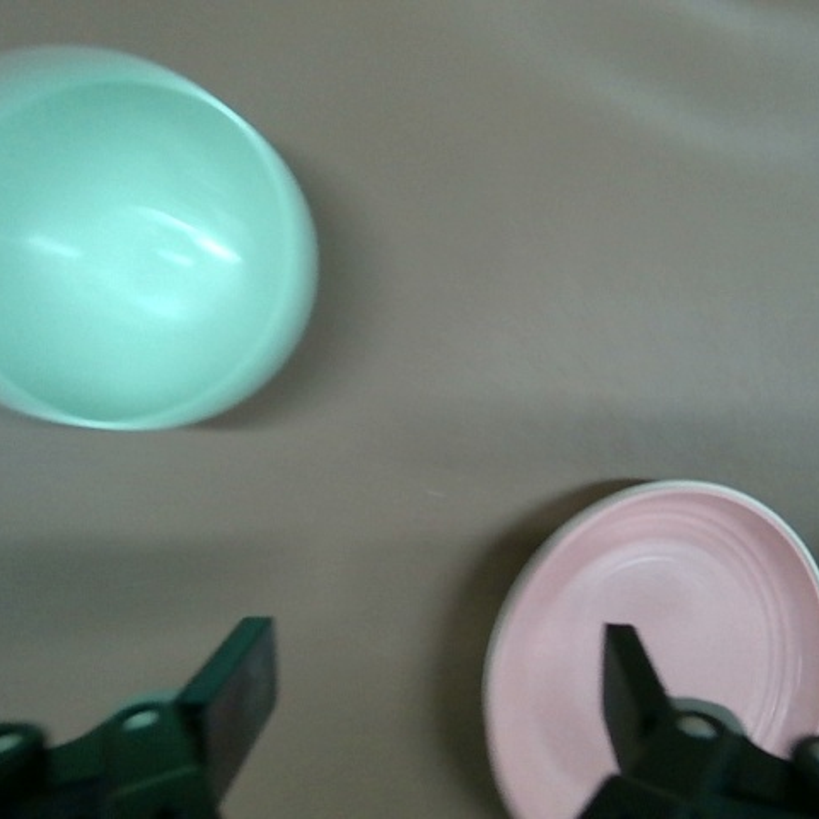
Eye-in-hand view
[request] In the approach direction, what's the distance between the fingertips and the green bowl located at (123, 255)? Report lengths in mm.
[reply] around 128 mm
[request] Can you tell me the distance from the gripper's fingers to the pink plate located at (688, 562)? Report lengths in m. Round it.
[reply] around 0.21 m
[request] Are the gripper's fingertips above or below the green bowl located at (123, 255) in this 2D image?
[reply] below
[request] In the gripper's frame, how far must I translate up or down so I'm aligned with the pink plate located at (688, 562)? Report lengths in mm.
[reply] down 29 mm
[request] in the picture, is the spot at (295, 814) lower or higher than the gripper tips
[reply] lower
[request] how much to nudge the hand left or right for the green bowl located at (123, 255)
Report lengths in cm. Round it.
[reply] left 14 cm
